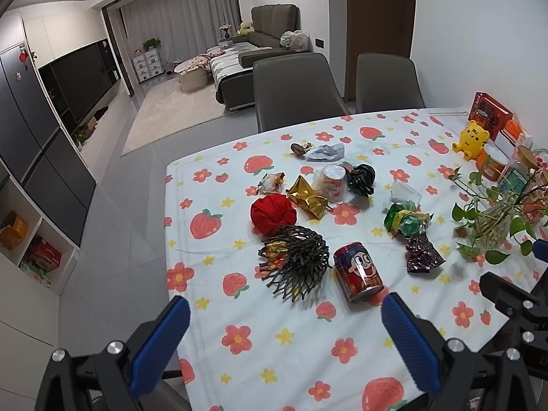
To shrink the gap between the red cartoon can at (358, 272) and the yellow toy at (472, 139), which way in the picture should the red cartoon can at (358, 272) be slid, right or left? Answer: Right.
If you stood opposite the camera facing the lens, which side is the yellow toy at (472, 139) on, right or left? Answer: Left.
Was the camera aimed too far left to have the black crumpled bag at (361, 178) centred? Answer: Yes.
If columns are counted from the image's left edge, is the purple wrapper at (422, 254)'s column number minus the gold wrapper at (308, 196)'s positive or negative? Answer: Positive.
